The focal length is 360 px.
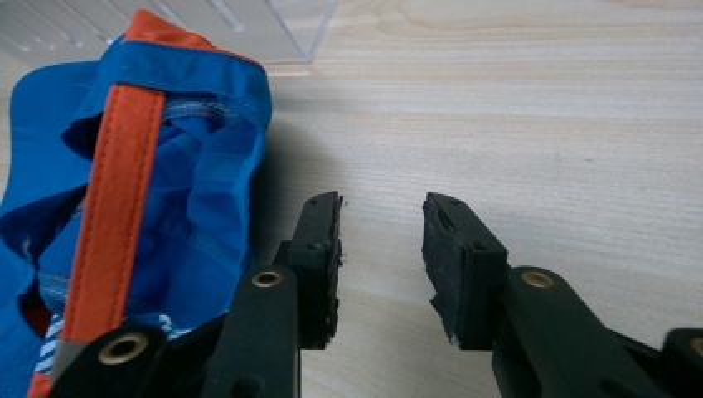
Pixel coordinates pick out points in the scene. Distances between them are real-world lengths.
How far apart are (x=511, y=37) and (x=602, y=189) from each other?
81 millimetres

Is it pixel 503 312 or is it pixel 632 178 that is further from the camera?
pixel 632 178

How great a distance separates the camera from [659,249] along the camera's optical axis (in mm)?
112

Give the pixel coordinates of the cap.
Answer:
[156,174]

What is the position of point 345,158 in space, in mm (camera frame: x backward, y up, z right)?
(-169, 19, -2)

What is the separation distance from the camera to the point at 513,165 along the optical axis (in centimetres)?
13.9

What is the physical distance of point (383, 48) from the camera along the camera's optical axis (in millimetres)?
187

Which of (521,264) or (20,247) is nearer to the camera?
(521,264)

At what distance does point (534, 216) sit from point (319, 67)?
135 millimetres

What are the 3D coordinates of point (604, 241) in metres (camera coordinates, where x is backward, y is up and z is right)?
(-0.118, -0.014, 0.083)

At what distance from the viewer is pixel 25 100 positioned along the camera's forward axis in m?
0.217

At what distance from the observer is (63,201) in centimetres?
19.7

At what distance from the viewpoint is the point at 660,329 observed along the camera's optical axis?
10.4 cm

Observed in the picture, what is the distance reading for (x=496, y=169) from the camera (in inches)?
5.53

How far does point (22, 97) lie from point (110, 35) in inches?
2.54

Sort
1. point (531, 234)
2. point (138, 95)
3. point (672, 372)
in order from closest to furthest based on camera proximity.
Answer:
point (672, 372)
point (138, 95)
point (531, 234)

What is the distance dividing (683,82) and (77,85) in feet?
0.949

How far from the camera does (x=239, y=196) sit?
0.421ft
